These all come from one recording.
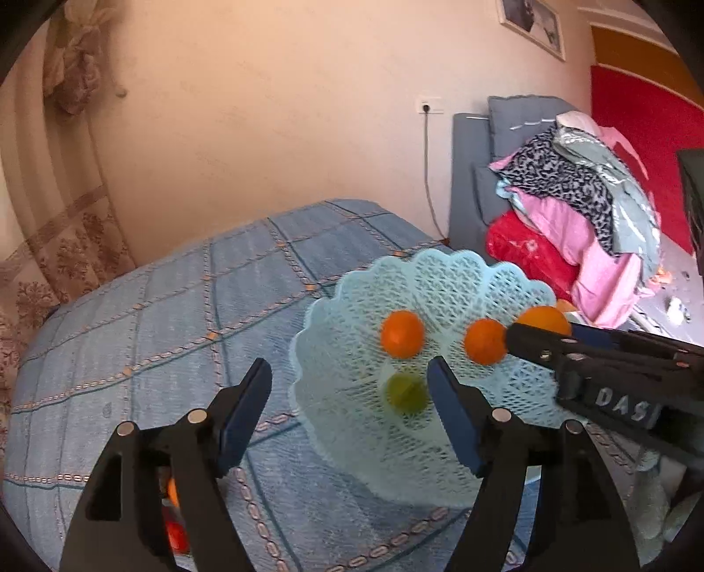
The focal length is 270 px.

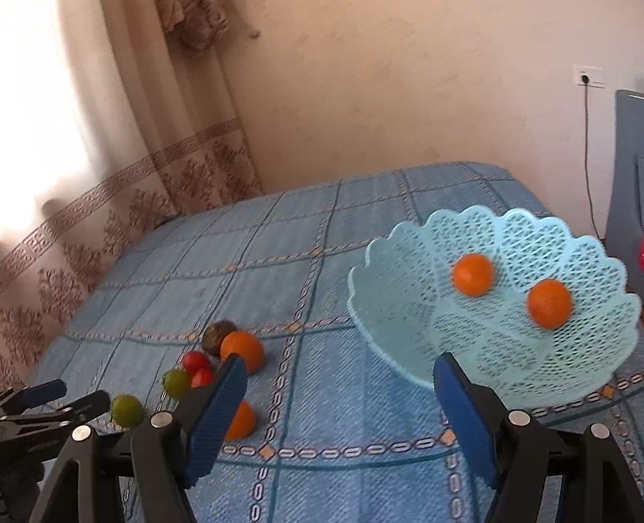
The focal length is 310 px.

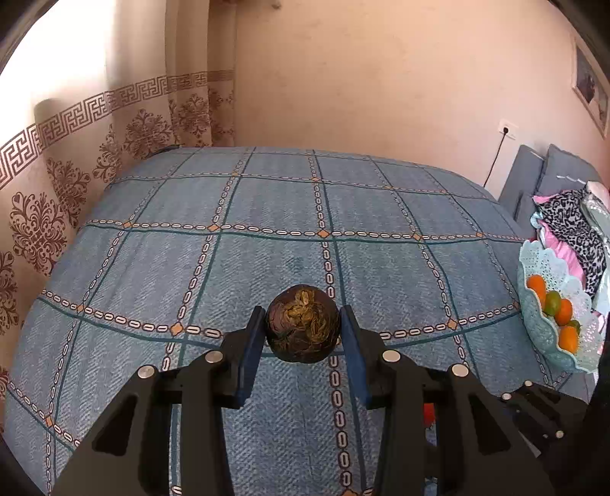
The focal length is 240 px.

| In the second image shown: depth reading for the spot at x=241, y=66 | 41 in |
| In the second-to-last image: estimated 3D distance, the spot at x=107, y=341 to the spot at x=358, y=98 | 44 in |
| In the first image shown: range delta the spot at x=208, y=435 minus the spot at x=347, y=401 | -4 in |
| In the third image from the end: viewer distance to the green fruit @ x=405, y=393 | 7 in |
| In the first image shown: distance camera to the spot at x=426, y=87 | 41 in |
